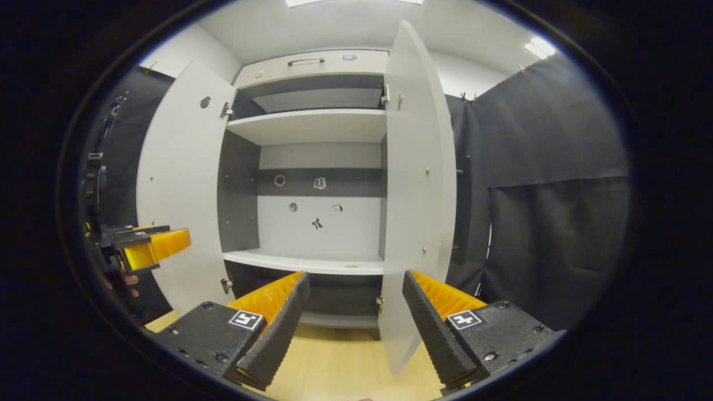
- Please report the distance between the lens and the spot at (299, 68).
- 396 millimeters.
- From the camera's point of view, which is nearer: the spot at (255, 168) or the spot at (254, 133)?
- The spot at (254, 133).
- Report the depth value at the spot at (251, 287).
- 540 millimeters.
